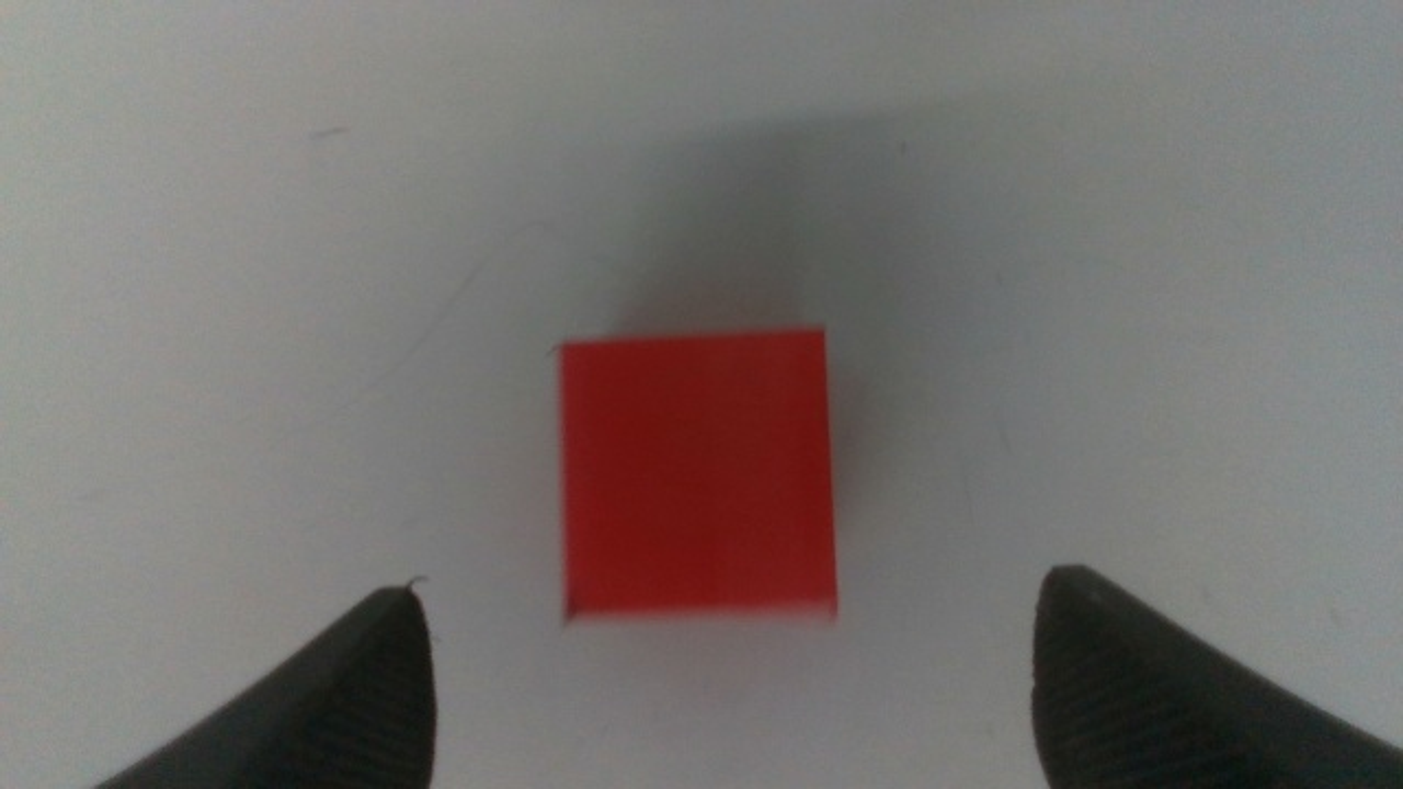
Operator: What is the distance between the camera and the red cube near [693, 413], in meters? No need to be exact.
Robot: 0.18
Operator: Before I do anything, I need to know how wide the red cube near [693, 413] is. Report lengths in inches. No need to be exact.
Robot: 2
